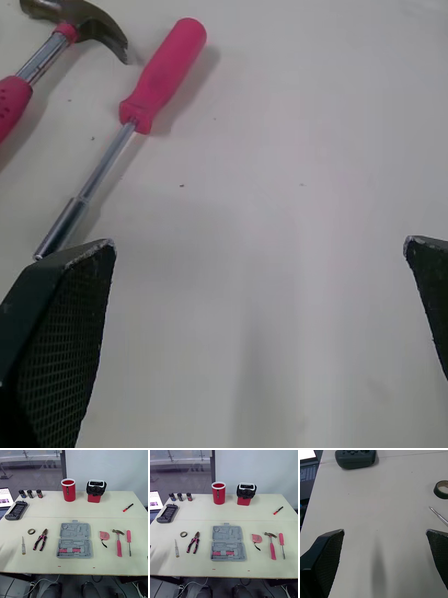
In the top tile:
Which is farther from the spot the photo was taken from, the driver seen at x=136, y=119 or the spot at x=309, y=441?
The driver seen at x=136, y=119.
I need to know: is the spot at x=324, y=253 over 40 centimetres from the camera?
No.
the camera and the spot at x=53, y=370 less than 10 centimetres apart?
Yes.
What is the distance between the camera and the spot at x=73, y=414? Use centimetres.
7.4 centimetres.
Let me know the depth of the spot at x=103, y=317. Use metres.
0.093 metres.
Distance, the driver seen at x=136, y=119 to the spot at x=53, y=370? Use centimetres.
16.7 centimetres.
